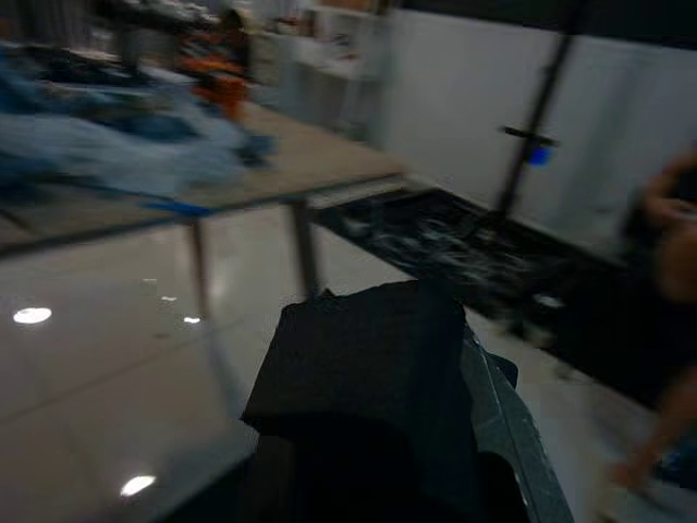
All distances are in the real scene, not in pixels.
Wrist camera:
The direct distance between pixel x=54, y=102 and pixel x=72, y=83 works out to 9.6 centimeters.
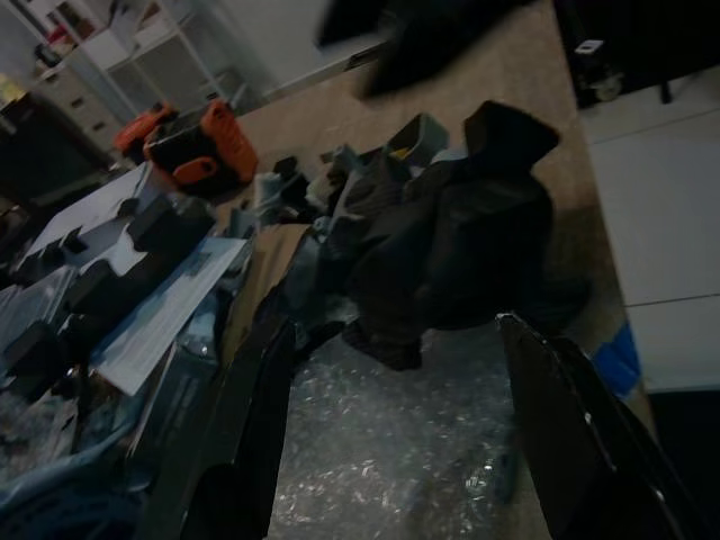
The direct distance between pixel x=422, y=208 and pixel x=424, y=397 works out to 7.8 centimeters.
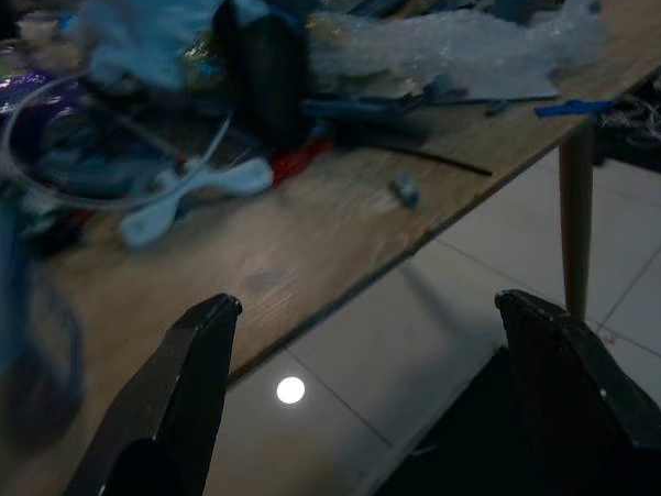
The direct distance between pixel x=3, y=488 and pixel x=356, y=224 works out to 19.5 centimeters.
